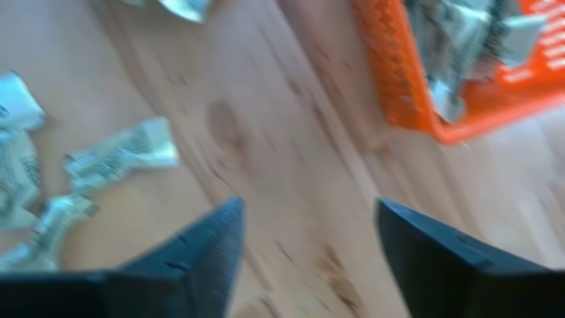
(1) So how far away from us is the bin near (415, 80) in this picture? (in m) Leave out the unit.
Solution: 0.137
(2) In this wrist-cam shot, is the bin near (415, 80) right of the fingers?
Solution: Yes.
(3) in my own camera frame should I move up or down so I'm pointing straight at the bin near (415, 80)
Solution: up
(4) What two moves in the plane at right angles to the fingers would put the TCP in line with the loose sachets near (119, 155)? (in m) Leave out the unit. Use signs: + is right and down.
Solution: [-0.102, -0.003]
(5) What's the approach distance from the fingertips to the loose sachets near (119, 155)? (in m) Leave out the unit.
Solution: 0.050
